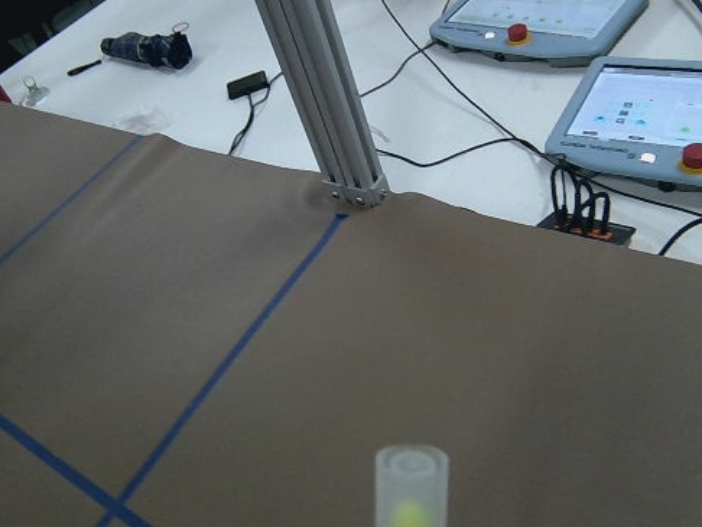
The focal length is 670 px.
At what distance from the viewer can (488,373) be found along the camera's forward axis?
1.796 ft

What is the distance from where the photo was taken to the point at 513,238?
0.643 m

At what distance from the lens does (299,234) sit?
0.750m

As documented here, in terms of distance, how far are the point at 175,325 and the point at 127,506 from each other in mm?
199

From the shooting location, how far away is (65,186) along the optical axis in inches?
39.61

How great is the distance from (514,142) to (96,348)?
1.968 ft

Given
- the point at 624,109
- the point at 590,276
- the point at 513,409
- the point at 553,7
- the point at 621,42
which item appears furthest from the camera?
the point at 553,7

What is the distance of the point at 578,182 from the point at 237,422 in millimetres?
478

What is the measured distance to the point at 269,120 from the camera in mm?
1172

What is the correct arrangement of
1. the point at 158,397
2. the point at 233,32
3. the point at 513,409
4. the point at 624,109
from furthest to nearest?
the point at 233,32 → the point at 624,109 → the point at 158,397 → the point at 513,409

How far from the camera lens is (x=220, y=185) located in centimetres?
87.4

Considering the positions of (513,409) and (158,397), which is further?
(158,397)

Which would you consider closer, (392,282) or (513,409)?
(513,409)

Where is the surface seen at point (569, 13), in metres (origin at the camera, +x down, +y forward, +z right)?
(-0.401, 1.057, 0.351)

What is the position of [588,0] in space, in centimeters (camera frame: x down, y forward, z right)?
(-42.6, 106.7, 38.5)

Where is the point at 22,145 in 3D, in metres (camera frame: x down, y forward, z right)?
(-0.209, 1.171, -0.580)

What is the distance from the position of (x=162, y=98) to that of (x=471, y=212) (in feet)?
2.965

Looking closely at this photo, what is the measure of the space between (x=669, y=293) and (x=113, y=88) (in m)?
1.313

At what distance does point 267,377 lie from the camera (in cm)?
61.8

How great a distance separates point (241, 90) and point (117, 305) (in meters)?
0.631

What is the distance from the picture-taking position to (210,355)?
66.1 cm

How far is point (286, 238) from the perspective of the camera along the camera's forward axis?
2.469 feet

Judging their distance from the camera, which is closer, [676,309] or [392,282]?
[676,309]
